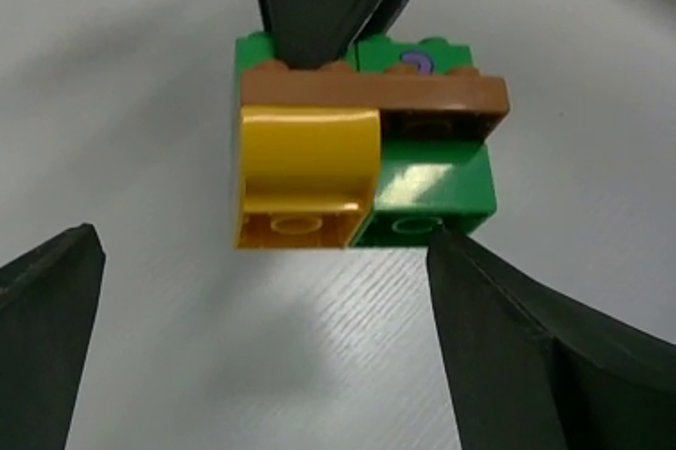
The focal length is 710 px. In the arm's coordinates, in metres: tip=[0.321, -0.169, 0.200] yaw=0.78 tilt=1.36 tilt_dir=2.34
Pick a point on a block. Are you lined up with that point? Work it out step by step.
Block: pixel (363, 156)
Going straight down, the gripper lands at: (261, 398)
Gap right in the picture ≈ 0.022 m
Gap up in the picture ≈ 0.018 m
Picture right, in the arm's axes = (cos(yaw), sin(yaw)) = (cos(0.78), sin(0.78)) = (0.711, 0.703)
Picture up, in the arm's axes = (-sin(yaw), cos(yaw)) = (-0.703, 0.711)
Move = gap right · picture right + gap up · picture up = 0.022 · (0.711, 0.703) + 0.018 · (-0.703, 0.711) = (0.003, 0.028) m
Goal = tip + move = (0.321, -0.169) + (0.003, 0.028) = (0.324, -0.141) m
Length of the move = √(0.003² + 0.028²) = 0.028 m
Lined up (within 0.02 m)? 0.028 ≥ 0.02, so no
